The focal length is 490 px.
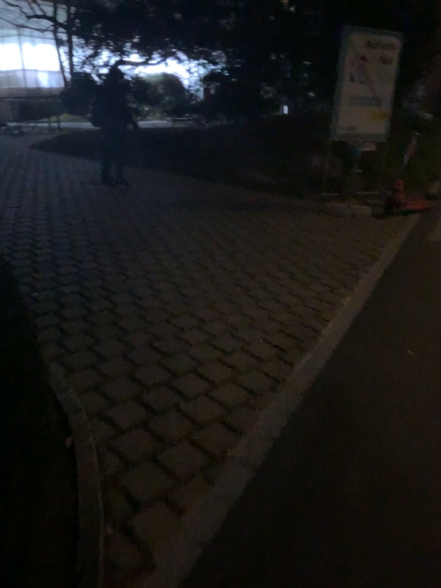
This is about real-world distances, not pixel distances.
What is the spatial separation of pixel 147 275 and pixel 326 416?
85.1 inches

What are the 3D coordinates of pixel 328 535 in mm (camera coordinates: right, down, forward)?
(382, 868, 1718)

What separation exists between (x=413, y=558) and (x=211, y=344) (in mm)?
1652

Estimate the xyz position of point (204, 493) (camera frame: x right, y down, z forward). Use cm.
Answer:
(-6, 80, 190)

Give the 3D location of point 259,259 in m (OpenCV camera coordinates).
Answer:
(0.38, -0.26, 4.60)

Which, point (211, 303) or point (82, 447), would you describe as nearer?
point (82, 447)

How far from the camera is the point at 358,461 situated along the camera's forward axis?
2080 millimetres

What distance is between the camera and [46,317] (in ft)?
10.6

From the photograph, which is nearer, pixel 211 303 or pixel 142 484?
pixel 142 484

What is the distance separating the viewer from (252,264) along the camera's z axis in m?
4.47

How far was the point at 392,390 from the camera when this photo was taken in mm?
2602

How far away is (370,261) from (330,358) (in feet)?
6.80

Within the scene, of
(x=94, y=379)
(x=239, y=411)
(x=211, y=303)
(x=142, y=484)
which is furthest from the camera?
(x=211, y=303)

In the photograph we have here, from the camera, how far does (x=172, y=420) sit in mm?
2314

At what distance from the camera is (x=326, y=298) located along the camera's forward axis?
3.81 meters

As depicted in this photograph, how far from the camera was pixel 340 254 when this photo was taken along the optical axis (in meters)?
4.91

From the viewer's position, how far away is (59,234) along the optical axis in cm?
498

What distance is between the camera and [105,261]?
171 inches

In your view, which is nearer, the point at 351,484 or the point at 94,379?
the point at 351,484

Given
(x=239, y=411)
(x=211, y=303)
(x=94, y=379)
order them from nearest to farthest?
(x=239, y=411) < (x=94, y=379) < (x=211, y=303)

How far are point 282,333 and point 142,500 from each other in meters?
1.63

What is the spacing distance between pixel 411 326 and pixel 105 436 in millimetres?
2220

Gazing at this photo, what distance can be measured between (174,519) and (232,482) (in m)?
0.29
